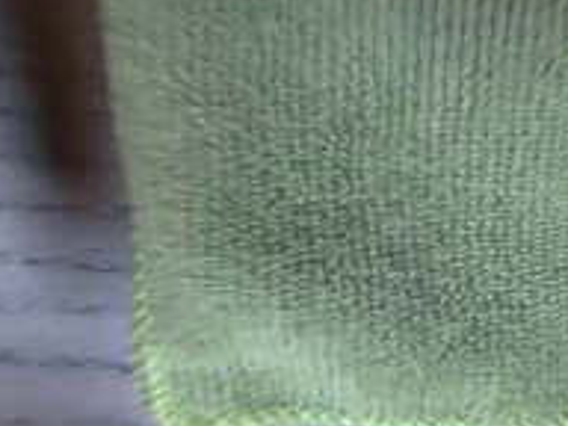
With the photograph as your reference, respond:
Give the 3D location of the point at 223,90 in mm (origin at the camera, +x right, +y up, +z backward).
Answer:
(-7, 16, -130)

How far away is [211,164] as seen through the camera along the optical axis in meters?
0.134

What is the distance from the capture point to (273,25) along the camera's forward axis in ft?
0.416

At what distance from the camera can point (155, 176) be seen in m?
0.134

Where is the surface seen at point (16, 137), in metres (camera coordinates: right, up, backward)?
(-0.033, 0.010, -0.132)

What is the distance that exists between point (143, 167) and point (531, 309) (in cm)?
6.0

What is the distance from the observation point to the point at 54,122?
5.17 inches

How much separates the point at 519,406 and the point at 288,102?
6.1 centimetres

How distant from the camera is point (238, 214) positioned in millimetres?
136

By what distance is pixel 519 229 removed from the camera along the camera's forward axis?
0.138 metres

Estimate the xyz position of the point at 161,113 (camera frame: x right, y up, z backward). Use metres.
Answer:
(-0.015, 0.013, -0.131)

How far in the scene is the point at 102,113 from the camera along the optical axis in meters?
0.131

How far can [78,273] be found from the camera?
139 millimetres

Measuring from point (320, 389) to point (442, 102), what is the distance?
0.048 meters

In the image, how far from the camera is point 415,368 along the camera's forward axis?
0.146 meters
